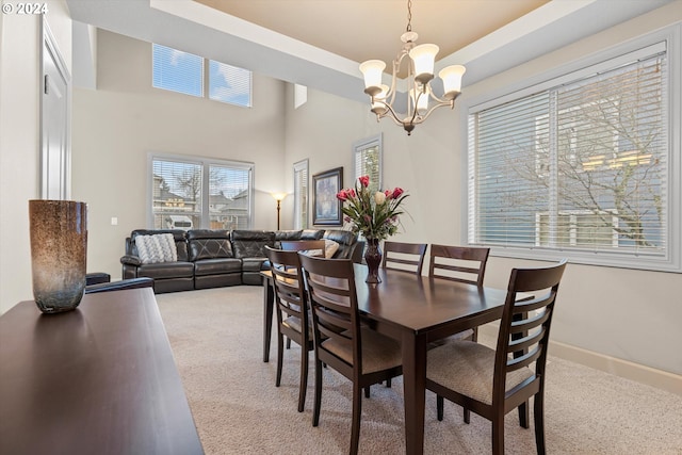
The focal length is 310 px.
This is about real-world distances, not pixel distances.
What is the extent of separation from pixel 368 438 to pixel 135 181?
236 inches

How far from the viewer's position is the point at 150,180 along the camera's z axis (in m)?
5.88

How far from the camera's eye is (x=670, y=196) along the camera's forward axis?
2.10m

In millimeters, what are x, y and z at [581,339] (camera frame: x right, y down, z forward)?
(1934, 901, 2531)

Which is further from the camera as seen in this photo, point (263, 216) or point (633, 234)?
point (263, 216)

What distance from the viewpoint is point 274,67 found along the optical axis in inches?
122

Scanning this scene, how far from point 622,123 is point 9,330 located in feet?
11.7

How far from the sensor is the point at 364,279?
7.00 feet

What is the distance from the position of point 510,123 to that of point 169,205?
590 centimetres

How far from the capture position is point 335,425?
5.64 ft

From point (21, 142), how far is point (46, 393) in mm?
1336

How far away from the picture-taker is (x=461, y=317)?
132cm

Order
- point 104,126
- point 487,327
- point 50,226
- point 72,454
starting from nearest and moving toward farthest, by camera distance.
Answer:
point 72,454, point 50,226, point 487,327, point 104,126

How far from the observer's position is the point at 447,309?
1417mm

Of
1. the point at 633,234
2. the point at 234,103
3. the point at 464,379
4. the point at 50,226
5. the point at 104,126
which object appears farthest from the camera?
the point at 234,103

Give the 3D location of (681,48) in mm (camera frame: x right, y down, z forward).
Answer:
(2216, -1165, 2047)

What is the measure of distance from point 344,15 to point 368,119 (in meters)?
2.26

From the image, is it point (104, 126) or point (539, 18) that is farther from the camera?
point (104, 126)

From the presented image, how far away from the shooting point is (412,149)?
13.1 feet

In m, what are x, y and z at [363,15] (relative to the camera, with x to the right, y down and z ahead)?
(0.19, -1.75, 2.60)

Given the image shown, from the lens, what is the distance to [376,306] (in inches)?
57.6

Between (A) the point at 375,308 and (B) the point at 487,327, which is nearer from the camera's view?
(A) the point at 375,308

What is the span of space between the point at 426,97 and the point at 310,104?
4444 millimetres
